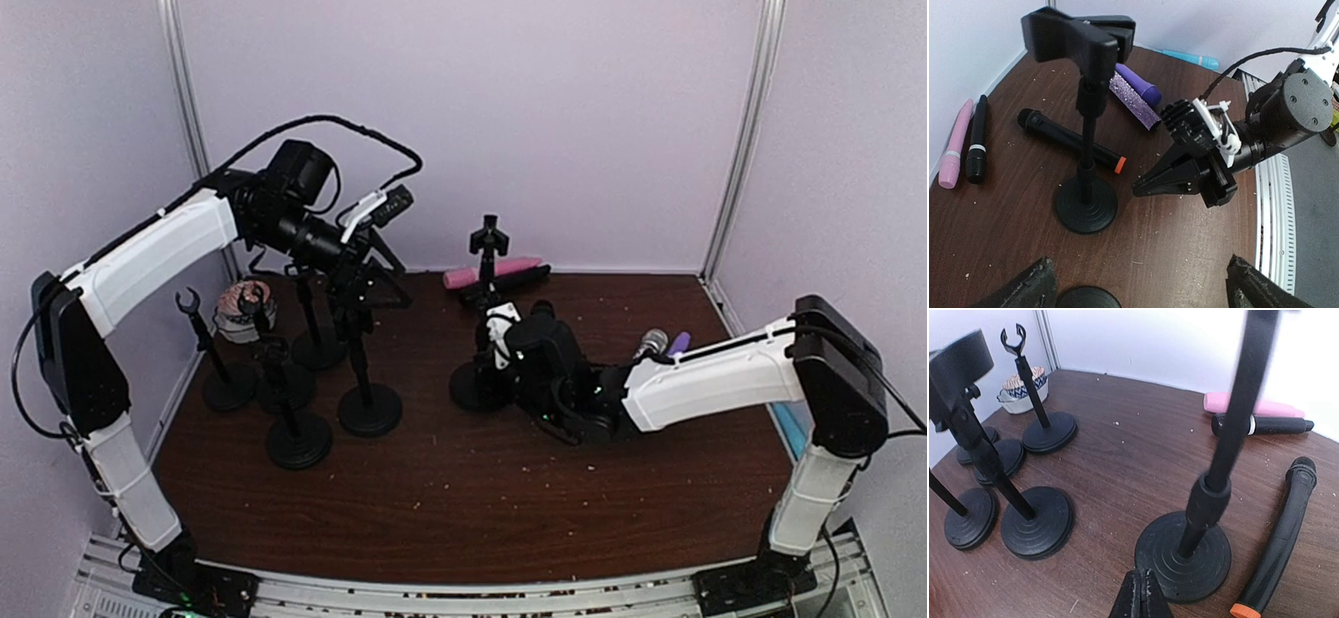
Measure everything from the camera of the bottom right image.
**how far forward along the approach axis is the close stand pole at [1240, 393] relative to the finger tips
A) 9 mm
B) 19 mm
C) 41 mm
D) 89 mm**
B

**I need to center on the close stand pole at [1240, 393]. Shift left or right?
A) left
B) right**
B

